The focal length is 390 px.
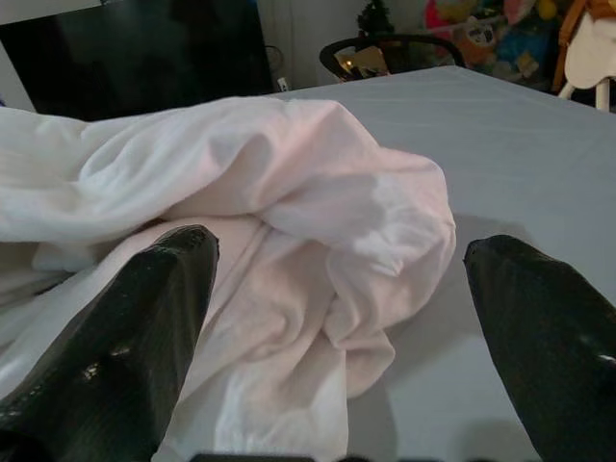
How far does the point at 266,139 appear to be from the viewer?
0.15 meters

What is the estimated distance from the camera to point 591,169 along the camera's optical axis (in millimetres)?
289

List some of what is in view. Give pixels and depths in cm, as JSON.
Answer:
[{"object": "white shirt", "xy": [289, 192], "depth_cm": 16.4}]

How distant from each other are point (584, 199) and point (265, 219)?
0.22m

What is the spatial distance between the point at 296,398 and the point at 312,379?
0.033 ft

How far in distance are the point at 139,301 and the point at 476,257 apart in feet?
0.26

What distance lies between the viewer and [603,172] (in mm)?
282

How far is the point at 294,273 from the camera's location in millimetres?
161

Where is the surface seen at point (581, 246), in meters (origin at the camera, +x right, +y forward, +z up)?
(0.150, 0.214, -0.009)

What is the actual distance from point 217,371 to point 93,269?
0.05 m

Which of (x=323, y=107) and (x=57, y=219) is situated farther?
(x=323, y=107)

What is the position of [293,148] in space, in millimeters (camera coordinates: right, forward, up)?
(-6, 160, 33)

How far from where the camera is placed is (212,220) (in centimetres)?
15.9

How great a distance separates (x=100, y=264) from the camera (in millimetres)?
128

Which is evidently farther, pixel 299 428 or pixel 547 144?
pixel 547 144

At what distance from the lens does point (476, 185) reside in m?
0.30

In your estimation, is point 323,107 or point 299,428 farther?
point 323,107

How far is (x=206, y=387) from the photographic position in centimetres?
12.4
